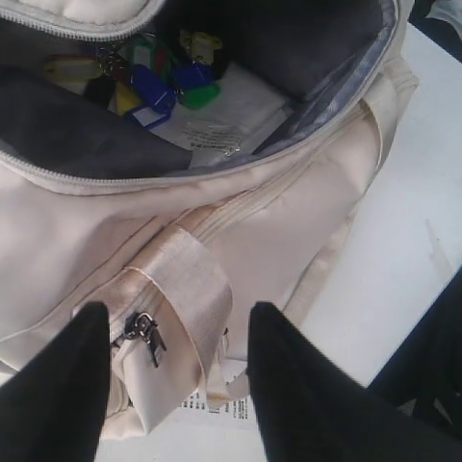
Question: Which half of the frame is the better place to drop a tool that must not touch the part of the bag near (26, 204), right or left?
Answer: right

Question: Were the bag near (26, 204) exchanged with an item placed at the very middle of the picture, in which direction, right or left, would the item be carried?
Answer: left

